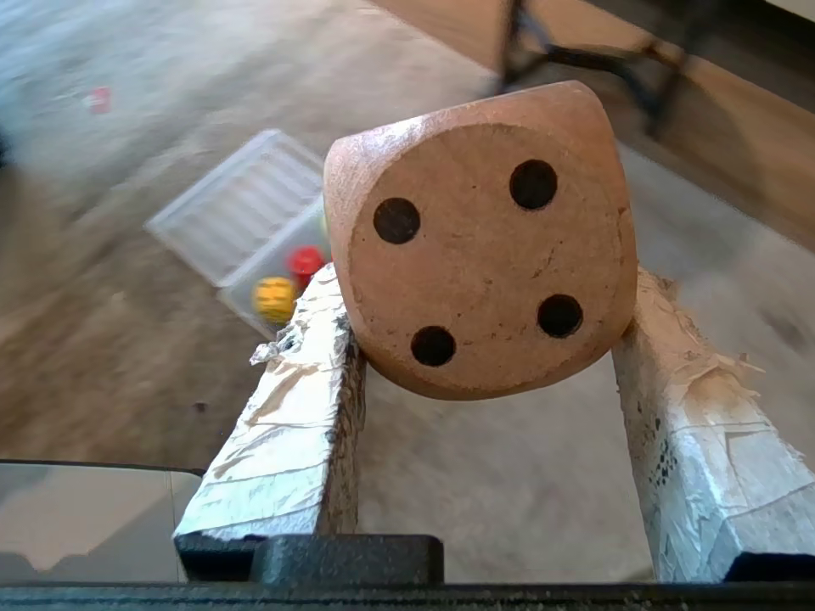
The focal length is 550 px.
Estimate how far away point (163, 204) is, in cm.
91.3
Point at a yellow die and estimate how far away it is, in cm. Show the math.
Pixel: (275, 294)
Endpoints: (269, 320), (278, 277)
Span in the image = √((278 − 269)² + (320 − 277)²) = 44 px
True span ≈ 6.3 cm
Depth = focal length × true span ÷ span in the image = 550 × 6.3 ÷ 44 = 78.8 cm
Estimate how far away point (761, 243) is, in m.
0.89
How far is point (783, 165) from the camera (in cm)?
96.0
